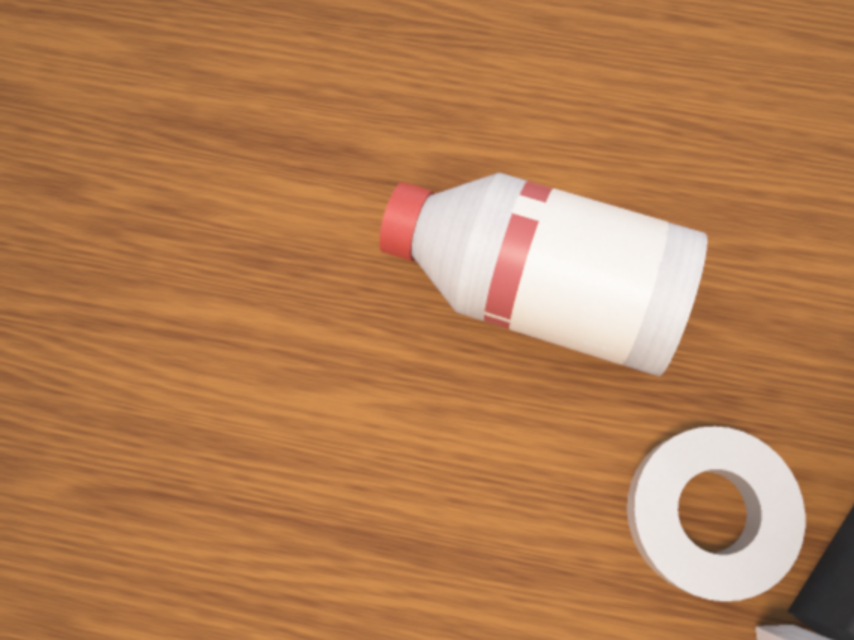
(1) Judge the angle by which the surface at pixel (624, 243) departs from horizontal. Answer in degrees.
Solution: 14°.
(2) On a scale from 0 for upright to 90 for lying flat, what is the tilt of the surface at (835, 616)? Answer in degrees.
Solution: 0°.
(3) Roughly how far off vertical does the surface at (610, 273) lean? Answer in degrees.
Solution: 79°.
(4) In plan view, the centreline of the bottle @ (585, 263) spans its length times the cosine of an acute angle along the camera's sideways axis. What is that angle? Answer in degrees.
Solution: 19°.
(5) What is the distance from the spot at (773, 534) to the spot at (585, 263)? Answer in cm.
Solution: 13cm.
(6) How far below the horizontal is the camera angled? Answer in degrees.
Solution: 75°.
